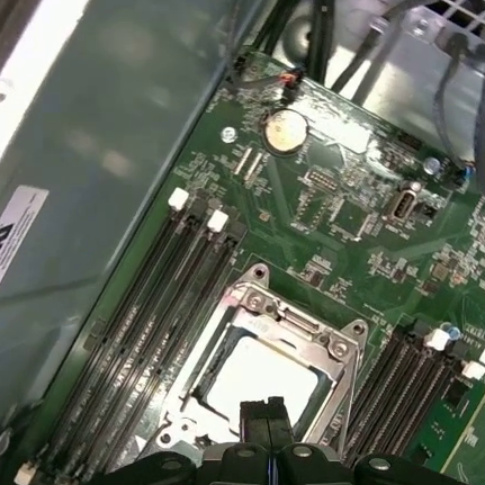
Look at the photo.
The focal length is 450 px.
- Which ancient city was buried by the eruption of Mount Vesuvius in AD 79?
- Pompeii was buried by that eruption, along with nearby towns such as Herculaneum.
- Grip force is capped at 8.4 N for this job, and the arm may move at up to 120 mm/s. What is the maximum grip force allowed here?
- The maximum grip force is 8.4 N.
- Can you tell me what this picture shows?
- A black gripper is positioned over a green computer motherboard inside a metal case, with a processor socket, memory slots, a round coin battery and some cables in view.
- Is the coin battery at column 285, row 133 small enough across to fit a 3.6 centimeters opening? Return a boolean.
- true
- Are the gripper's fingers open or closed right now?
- The gripper looks closed, with its two black fingers together.
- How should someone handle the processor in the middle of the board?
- Hold it only by its edges, ground yourself against static first, and avoid touching the contacts underneath.
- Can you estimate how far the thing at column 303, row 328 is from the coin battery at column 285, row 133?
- 9.4 centimeters
